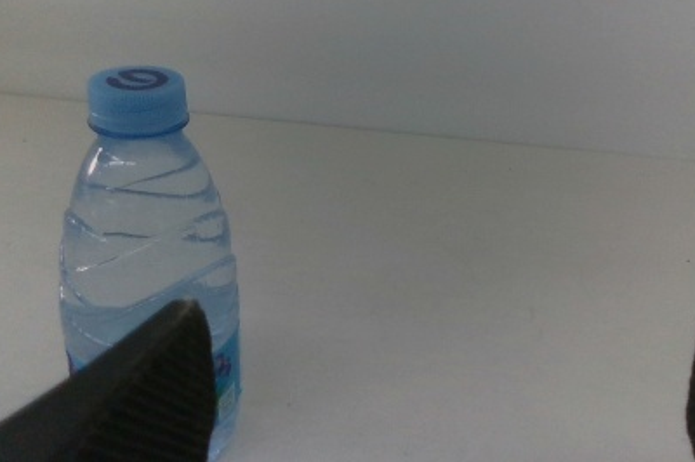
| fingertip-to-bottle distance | 7.2 in |
